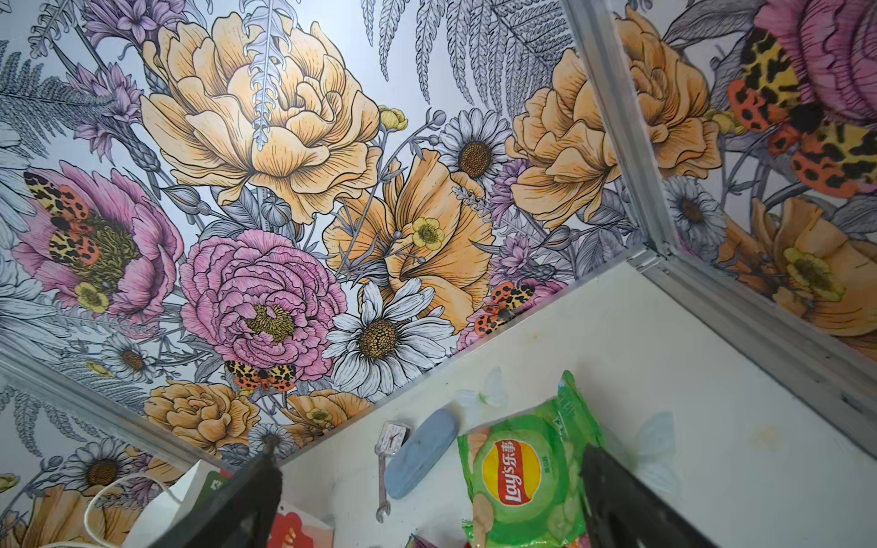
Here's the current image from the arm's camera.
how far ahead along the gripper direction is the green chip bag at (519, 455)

Around 210 mm to go.

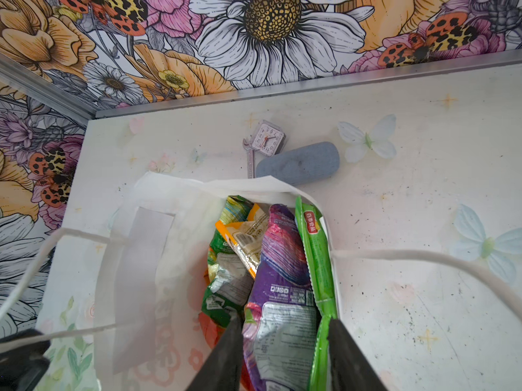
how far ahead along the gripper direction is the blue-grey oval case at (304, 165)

Around 322 mm to go.

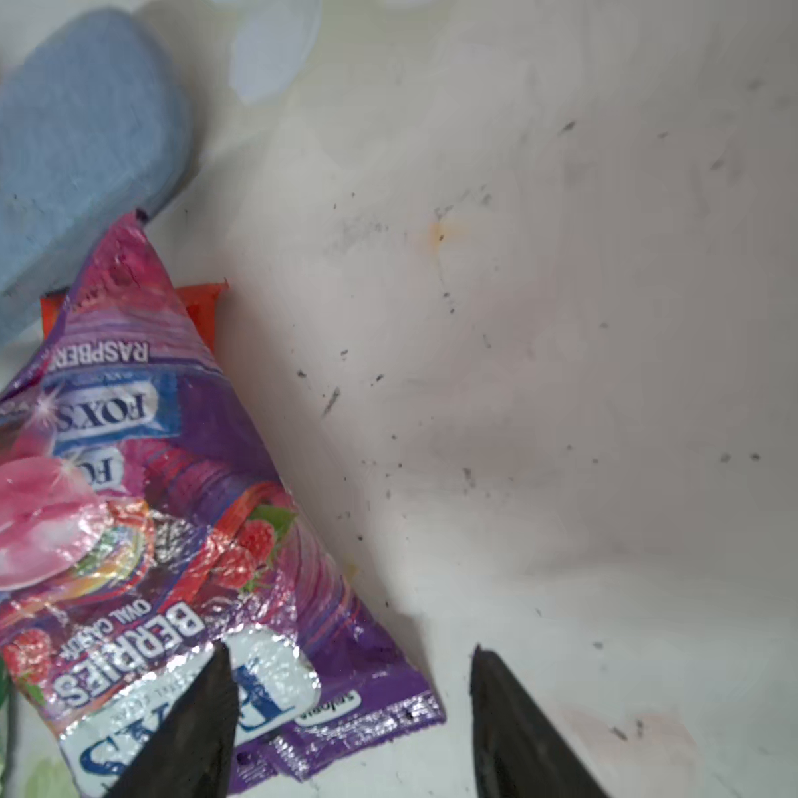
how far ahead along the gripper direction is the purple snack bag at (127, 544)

Around 36 mm to go.

